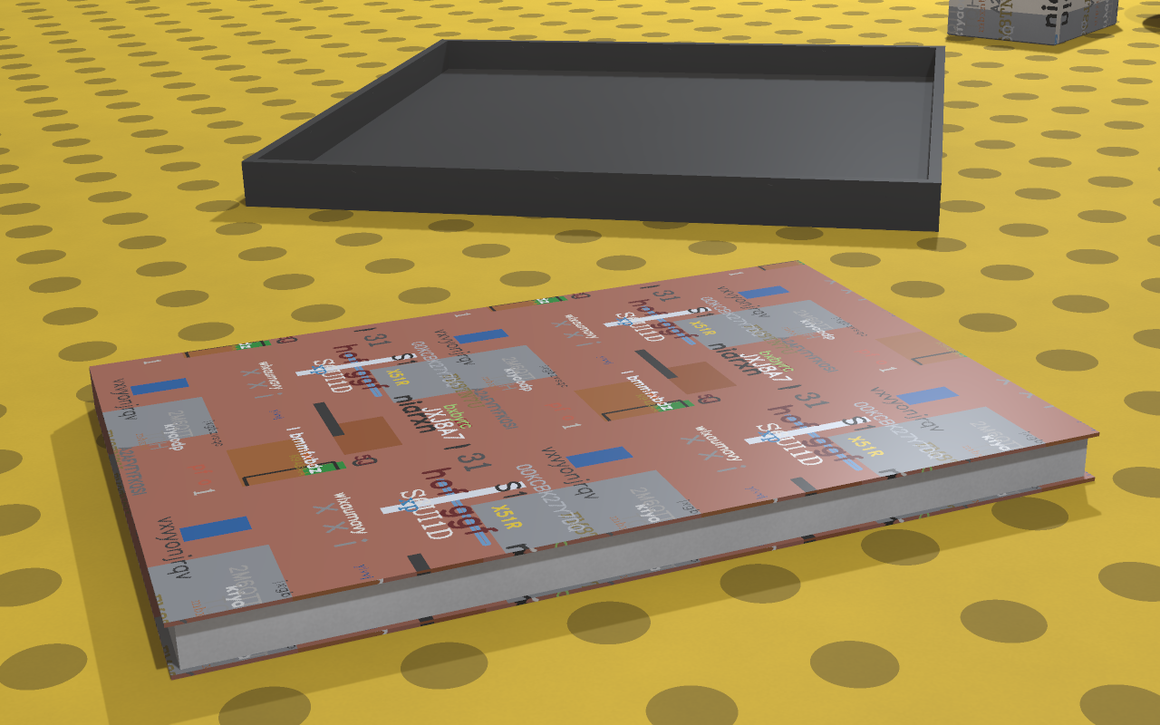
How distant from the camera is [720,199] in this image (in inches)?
23.04

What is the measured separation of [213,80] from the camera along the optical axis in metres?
0.865

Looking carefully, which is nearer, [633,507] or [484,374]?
[633,507]

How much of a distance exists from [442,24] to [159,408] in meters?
0.650

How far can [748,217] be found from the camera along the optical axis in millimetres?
585

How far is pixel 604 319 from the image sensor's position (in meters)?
0.458

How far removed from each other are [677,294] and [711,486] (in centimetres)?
13.1

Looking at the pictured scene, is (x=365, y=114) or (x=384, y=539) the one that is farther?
(x=365, y=114)

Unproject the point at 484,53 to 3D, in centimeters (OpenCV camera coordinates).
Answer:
(-5.1, -16.5, 85.6)

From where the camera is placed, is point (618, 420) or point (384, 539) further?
point (618, 420)

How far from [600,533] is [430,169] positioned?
297 mm

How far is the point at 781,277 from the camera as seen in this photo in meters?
0.489

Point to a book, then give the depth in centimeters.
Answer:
(543, 454), 37.3 centimeters

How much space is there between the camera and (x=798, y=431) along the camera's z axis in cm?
38.1

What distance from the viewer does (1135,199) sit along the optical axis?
605 mm

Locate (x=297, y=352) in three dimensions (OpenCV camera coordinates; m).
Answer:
(-0.077, -0.003, 0.439)

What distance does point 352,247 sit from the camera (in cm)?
57.2

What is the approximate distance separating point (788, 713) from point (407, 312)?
0.804 feet
